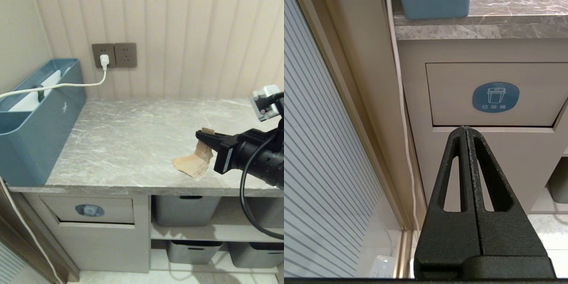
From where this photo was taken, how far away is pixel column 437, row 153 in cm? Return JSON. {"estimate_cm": 72.6}
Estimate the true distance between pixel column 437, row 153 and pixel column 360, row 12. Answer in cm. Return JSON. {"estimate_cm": 43.5}
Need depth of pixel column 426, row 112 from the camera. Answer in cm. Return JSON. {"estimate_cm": 59.8}
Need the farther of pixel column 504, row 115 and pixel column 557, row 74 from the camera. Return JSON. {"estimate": "pixel column 504, row 115"}
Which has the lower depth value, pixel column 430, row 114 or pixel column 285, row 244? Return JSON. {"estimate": "pixel column 285, row 244"}
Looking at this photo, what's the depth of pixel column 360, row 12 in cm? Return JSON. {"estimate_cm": 36.6}
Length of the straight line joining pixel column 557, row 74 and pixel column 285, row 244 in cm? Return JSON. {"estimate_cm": 52.3}
